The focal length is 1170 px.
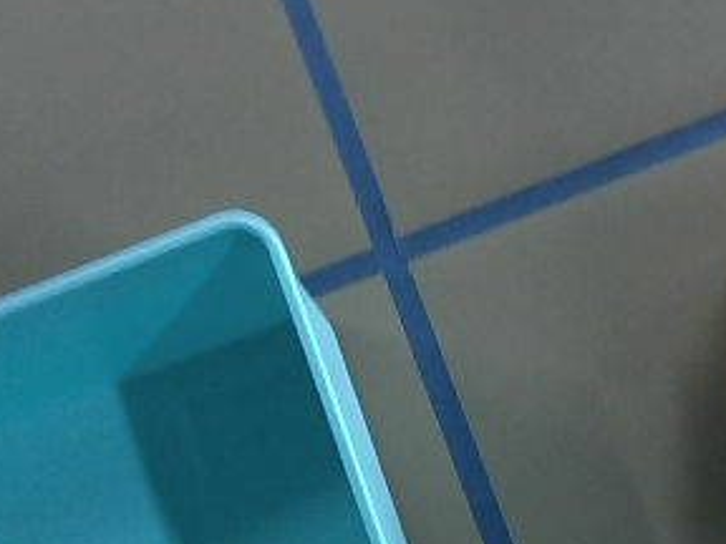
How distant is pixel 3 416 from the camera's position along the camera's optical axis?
43.4 cm

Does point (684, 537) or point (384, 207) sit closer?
point (684, 537)

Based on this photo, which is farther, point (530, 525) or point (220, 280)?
point (530, 525)

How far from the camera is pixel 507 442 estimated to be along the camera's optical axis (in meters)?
0.414

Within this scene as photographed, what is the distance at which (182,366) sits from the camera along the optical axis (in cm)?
43.8

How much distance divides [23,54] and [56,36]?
0.014 meters

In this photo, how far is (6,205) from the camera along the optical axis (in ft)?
1.520

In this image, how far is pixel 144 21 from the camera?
468 mm

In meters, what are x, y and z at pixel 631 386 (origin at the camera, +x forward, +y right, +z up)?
(0.409, 0.096, -0.041)

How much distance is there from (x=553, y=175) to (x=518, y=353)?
6.7cm

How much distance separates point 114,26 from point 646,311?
0.228 metres

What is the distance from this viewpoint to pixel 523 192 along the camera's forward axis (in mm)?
430

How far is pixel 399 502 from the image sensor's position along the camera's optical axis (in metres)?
0.416

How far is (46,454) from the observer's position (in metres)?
0.441

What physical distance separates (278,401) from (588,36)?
17.7 cm

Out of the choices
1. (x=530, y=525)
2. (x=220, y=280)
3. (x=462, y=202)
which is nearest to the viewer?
(x=220, y=280)

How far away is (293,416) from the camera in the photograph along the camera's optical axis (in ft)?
1.403

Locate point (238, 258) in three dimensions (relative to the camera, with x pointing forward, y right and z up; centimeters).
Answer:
(35.8, -3.7, 0.4)

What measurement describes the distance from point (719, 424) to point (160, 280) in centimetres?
19.7

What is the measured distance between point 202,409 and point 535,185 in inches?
5.77

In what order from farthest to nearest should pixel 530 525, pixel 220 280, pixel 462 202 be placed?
1. pixel 462 202
2. pixel 530 525
3. pixel 220 280

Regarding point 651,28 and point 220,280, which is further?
point 651,28

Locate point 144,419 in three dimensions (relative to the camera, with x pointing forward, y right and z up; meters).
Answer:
(0.437, -0.079, -0.054)
